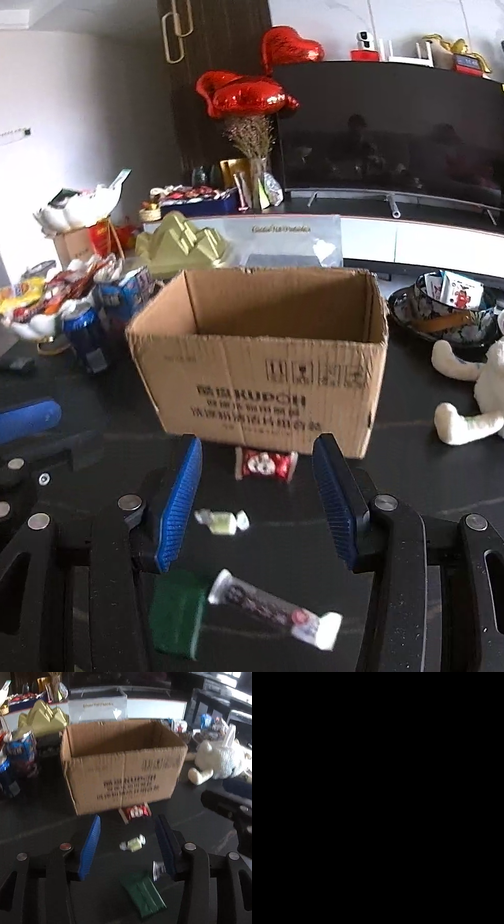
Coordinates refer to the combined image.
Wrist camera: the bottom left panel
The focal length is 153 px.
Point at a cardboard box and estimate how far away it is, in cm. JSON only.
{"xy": [122, 769], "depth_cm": 26.3}
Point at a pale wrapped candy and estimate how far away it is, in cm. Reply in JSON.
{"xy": [132, 843], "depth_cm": 27.6}
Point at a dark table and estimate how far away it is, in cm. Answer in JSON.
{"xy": [5, 834], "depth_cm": 25.9}
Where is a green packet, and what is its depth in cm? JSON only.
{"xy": [144, 893], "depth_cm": 20.3}
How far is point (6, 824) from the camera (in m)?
0.278
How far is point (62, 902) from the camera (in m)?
0.041
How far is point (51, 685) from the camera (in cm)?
118.3
